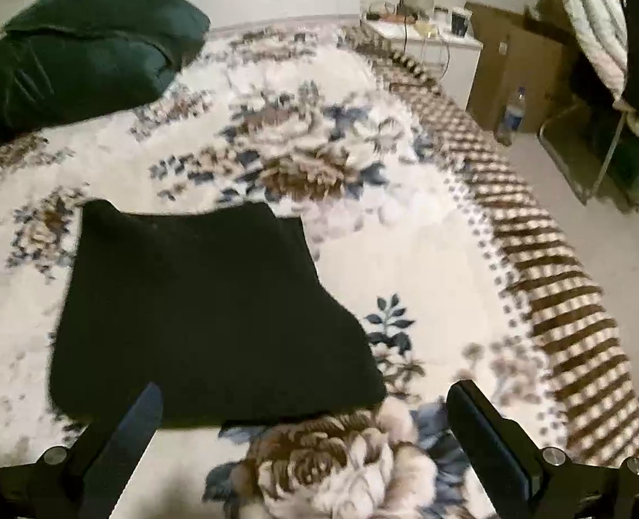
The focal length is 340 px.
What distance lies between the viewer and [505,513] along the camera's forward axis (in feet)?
0.232

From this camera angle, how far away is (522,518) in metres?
0.061

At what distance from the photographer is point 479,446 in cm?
9.5

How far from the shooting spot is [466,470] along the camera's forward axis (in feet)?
1.126
